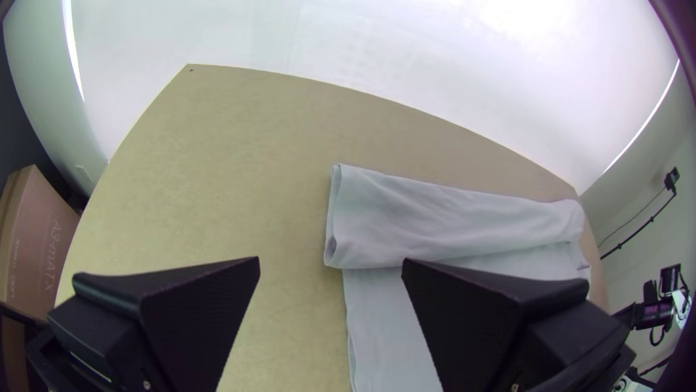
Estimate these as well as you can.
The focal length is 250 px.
how far past the spot at <436, 320> is the spot at <300, 191>, depth-wise
Write numbers in words.
Answer: Twenty-one centimetres.
depth from camera for the spot at <436, 257>
Write numbers in words.
Answer: Twenty-eight centimetres.
In this picture, how far from the camera is the spot at <254, 128>? Write numbers in words.
Answer: Thirty-two centimetres.
which one is more distant the spot at <428, 176> or the spot at <214, 367>
Answer: The spot at <428, 176>.
